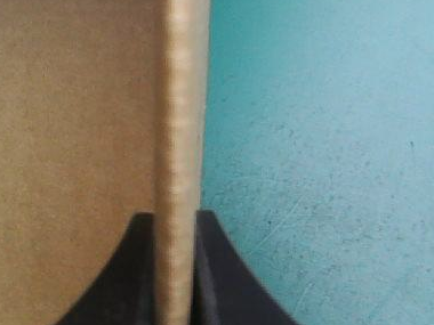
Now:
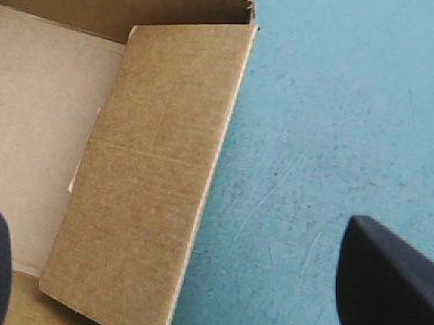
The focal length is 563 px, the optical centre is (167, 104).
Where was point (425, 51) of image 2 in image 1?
[429, 103]
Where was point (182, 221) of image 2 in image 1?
hidden
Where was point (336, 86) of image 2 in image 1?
[334, 137]
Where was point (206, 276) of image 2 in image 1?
hidden
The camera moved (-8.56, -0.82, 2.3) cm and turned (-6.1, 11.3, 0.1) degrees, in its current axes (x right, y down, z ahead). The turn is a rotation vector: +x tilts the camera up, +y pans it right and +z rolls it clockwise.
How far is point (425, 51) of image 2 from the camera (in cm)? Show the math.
In image 1: (429, 103)
Lens distortion: small
Without the rotation = (429, 103) rotated by (6.1, -11.3, -0.1) degrees = (305, 44)
Disparity in x = 305 - 425 = -120 px
Pixels from centre = 305 - 167 = 138 px
Depth = (focal length * move right - pixels from centre * move ahead) / disparity = (563 * (-8.56) - 138 * 2.3) / (-120) = (-4819.28 - 317.4) / (-120) = -5136.68 / (-120) = 42.8 cm
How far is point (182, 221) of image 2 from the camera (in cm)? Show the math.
In image 1: hidden, so can't triangulate
Depth by eye ≈ 28.9 cm
